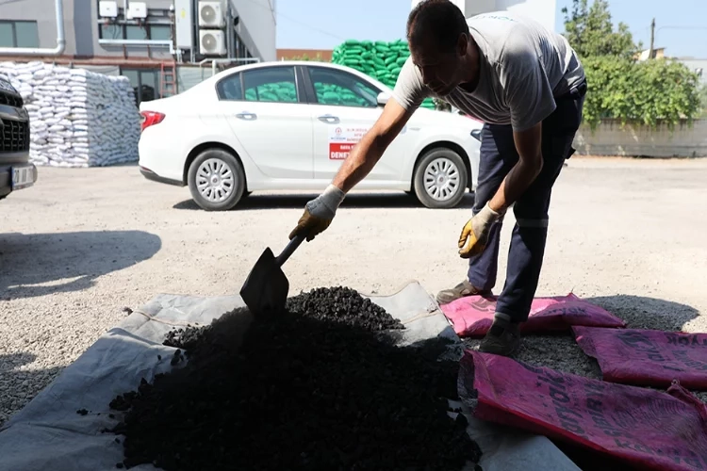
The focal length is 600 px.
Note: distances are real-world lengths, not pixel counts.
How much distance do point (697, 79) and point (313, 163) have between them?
15.7 metres

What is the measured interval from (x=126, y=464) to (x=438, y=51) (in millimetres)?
1806

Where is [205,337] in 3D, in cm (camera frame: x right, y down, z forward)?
(-70, 48, 284)

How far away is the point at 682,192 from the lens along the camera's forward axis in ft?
32.8

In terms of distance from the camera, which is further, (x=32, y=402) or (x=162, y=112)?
(x=162, y=112)

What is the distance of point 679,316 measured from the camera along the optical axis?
382 centimetres

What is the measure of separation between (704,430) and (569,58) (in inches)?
69.9

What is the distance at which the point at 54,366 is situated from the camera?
9.71ft

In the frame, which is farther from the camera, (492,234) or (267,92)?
(267,92)

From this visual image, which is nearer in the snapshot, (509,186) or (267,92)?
(509,186)

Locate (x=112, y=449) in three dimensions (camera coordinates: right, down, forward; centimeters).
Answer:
(-81, 72, 203)

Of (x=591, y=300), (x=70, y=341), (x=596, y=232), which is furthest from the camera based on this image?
(x=596, y=232)

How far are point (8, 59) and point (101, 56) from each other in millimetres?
2935

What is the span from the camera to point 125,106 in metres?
17.2

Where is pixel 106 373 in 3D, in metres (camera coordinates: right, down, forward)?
(-1.06, 0.59, 2.59)

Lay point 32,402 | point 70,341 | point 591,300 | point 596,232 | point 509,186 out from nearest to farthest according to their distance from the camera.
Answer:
1. point 32,402
2. point 509,186
3. point 70,341
4. point 591,300
5. point 596,232

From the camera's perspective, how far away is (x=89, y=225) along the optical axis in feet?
22.1

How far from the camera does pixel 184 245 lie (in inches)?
225

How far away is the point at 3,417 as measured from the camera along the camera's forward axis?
2.43m

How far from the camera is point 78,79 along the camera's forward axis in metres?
14.3

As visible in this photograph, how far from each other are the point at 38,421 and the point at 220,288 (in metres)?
2.17

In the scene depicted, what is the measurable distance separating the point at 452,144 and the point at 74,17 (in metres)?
20.7

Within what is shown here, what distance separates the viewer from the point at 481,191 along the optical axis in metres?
3.58
